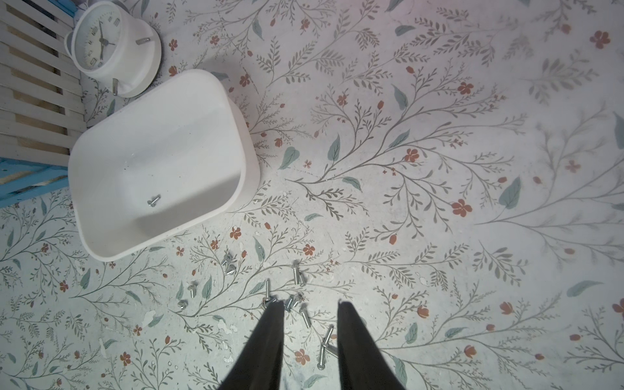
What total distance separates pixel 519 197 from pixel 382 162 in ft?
0.475

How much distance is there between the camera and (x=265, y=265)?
29.1 centimetres

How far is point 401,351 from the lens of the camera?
24.9cm

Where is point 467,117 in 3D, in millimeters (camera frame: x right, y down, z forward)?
(179, -78, 247)

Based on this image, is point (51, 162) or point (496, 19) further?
point (51, 162)

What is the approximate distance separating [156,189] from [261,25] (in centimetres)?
27.5

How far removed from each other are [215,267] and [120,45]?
1.014ft

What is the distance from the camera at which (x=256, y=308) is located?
0.953 feet

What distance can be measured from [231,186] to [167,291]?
0.178 m

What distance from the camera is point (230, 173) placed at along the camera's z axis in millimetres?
308

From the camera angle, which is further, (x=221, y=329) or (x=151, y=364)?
(x=151, y=364)

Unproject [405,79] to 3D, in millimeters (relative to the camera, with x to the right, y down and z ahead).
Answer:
(117, -125, 264)

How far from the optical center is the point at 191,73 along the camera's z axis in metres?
0.252

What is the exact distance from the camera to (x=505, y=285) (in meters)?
0.230

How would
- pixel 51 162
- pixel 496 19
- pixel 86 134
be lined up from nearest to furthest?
1. pixel 496 19
2. pixel 86 134
3. pixel 51 162

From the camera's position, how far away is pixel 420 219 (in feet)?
0.826

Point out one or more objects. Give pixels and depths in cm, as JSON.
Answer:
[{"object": "round white clock", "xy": [100, 44], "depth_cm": 31.7}]

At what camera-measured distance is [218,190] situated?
0.311m
